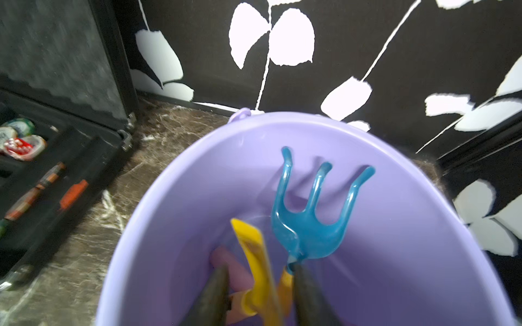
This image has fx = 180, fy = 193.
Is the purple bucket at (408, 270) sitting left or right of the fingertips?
Right.
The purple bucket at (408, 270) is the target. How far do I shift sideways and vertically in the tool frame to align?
Right 11.7 centimeters, down 4.4 centimeters.
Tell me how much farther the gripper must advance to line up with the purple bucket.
Approx. 3.3 centimeters.
